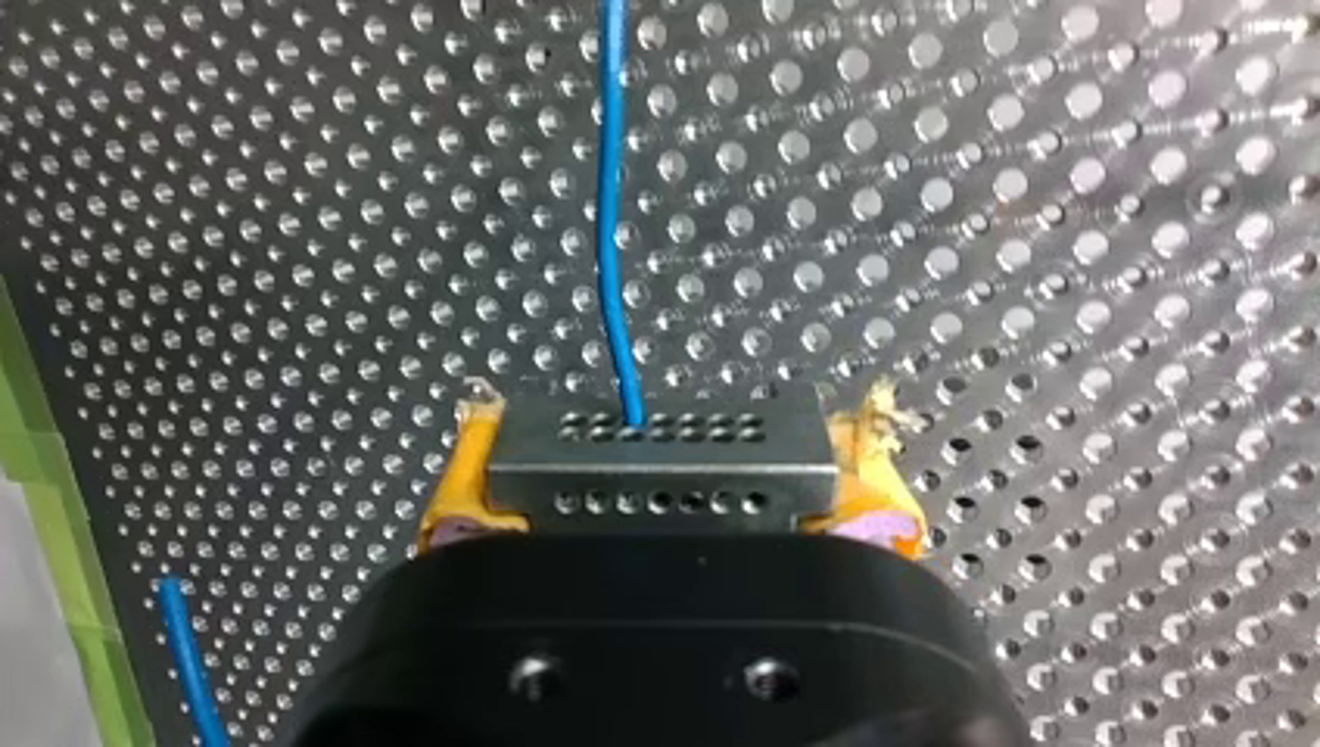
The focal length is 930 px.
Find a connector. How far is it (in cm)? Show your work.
Pixel: (655, 487)
Edge pixels: (487, 459), (832, 459)
Apparent size = 832 − 487 = 345 px
Physical size ≈ 4.1 cm
Distance from the camera = focal length × physical size / apparent size = 930 × 4.1 / 345 = 11.1 cm
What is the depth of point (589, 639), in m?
0.077
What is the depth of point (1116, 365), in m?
0.269
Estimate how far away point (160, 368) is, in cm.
41.3
